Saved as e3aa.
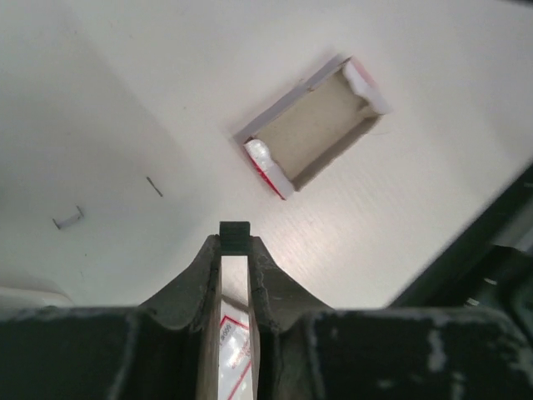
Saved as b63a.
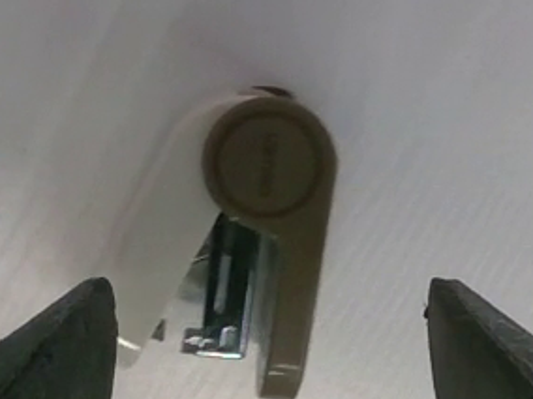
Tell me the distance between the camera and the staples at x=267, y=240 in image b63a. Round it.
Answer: ~17 cm
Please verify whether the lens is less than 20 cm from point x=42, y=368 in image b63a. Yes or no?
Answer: Yes
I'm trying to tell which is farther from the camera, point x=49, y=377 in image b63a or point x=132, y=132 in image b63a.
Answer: Point x=132, y=132 in image b63a
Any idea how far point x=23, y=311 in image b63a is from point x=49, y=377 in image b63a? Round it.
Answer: ~8 cm
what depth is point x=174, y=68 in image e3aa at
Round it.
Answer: ~18 cm
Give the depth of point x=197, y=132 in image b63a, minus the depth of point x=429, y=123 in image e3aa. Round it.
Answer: -5 cm
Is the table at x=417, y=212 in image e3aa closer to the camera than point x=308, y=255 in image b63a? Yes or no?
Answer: No
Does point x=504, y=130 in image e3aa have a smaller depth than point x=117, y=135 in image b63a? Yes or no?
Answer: No
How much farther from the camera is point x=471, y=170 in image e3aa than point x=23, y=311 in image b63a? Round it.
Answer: 5 cm
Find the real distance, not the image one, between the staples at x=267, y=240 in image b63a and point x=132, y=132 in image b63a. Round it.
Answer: ~4 cm
